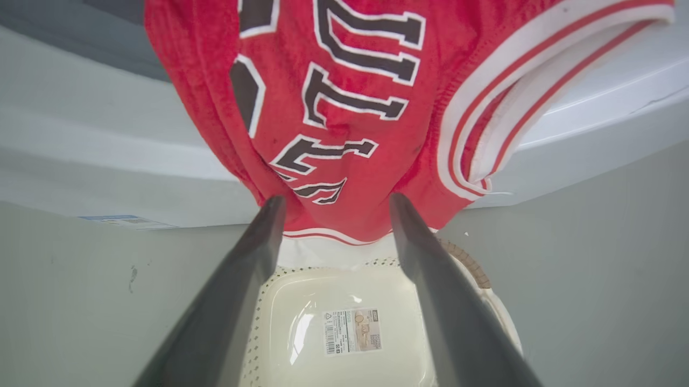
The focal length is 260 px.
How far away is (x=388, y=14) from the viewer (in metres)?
0.115

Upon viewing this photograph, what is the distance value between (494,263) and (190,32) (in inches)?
19.67

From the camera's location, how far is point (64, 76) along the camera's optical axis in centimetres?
12.8

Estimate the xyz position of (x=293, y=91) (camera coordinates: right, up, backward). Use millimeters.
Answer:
(-22, 43, -119)

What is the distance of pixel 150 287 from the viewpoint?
40.0 cm

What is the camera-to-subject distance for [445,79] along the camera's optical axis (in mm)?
135

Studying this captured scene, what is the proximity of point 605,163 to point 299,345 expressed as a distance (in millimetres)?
436

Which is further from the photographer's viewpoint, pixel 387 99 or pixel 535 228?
pixel 535 228

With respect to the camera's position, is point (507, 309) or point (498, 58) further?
point (507, 309)

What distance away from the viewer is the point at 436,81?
13.2cm

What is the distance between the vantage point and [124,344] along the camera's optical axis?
375 millimetres

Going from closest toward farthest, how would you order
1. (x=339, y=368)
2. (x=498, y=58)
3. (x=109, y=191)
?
1. (x=498, y=58)
2. (x=109, y=191)
3. (x=339, y=368)

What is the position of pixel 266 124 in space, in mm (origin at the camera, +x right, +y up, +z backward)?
(-37, 30, -126)

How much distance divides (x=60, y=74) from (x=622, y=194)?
30.64 inches

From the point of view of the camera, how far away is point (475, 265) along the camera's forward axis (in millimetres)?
282

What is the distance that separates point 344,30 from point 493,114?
0.100m

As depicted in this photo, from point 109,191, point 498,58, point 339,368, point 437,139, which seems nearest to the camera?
point 498,58

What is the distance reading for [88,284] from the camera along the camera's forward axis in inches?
15.62

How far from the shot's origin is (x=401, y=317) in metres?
0.401

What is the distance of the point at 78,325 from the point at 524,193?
2.198 ft

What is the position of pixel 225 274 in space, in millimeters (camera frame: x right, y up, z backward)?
(-32, -24, -71)

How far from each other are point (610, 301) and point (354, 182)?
0.543 m

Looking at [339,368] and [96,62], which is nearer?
[96,62]
